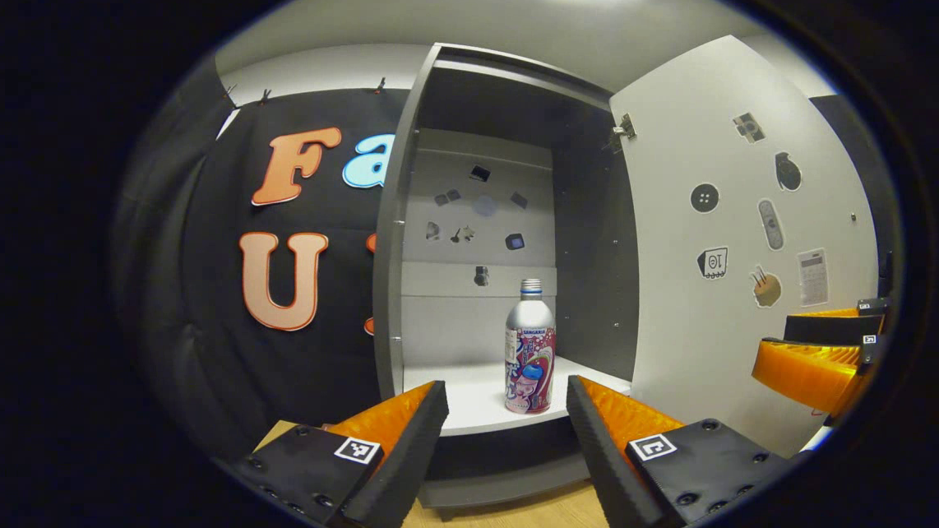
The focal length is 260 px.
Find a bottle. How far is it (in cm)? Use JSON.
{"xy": [532, 322], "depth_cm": 29.0}
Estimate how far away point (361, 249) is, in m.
0.618
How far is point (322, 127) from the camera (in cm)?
60.8
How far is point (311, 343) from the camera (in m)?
0.532
